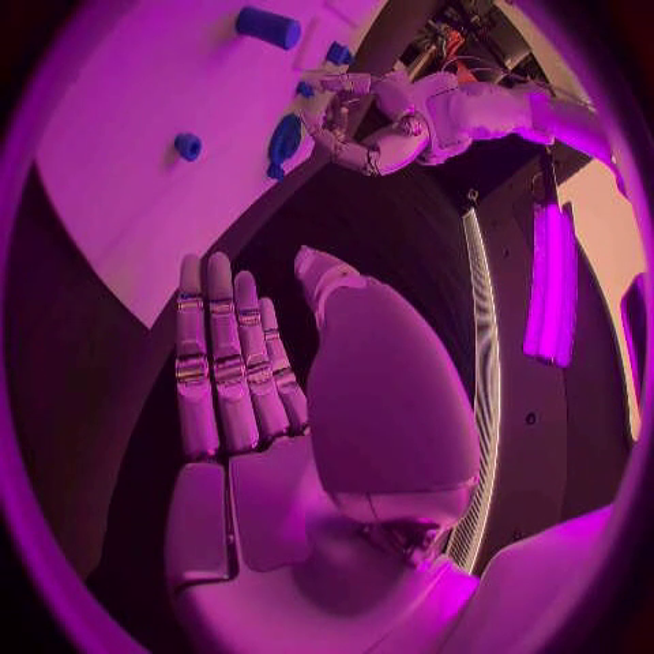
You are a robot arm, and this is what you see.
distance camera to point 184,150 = 7.1 cm
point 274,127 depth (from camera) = 16.7 cm
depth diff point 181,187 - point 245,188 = -9.8 cm
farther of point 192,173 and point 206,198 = Point 206,198
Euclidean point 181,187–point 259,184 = 14.8 cm
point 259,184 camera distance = 23.0 cm
